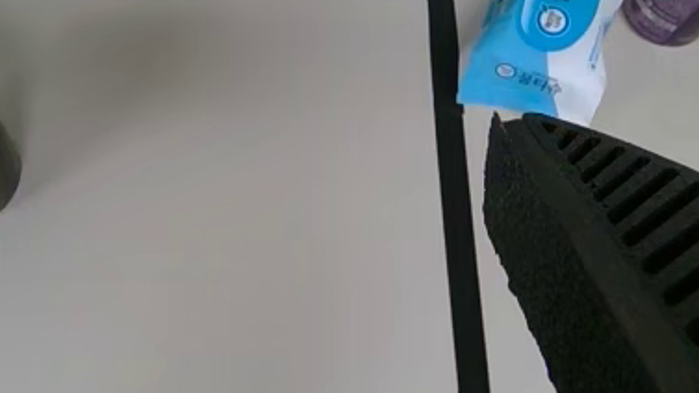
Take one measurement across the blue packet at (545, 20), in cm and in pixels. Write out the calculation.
True size ≈ 7.2 cm
Edges: (490, 5), (602, 37)
Size in pixels = √((602 - 490)² + (37 - 5)²) = 116 px
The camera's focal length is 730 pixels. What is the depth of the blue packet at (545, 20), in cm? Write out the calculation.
Depth = focal length · true size / size in pixels = 730 · 7.2 / 116 = 45.3 cm
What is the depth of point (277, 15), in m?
0.497
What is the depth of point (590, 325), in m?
0.079
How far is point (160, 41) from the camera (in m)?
0.488
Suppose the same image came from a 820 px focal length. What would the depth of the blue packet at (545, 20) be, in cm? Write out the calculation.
Depth = focal length · true size / size in pixels = 820 · 7.2 / 116 = 50.9 cm
